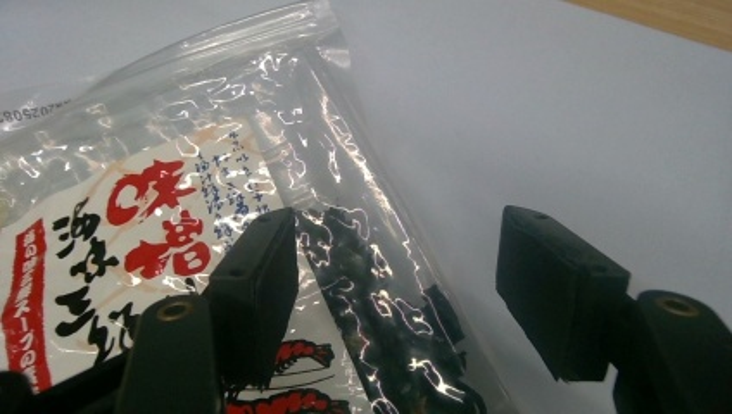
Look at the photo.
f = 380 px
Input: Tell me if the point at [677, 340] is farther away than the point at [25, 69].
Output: no
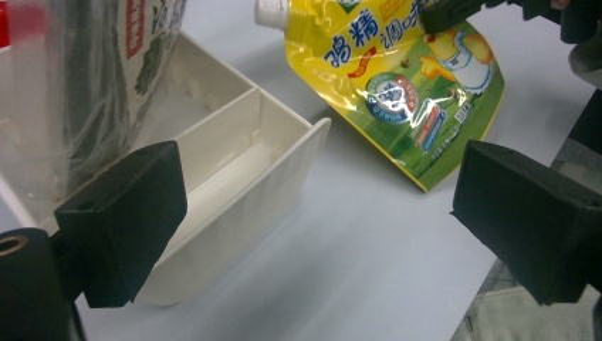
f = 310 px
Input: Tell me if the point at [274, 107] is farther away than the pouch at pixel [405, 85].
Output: no
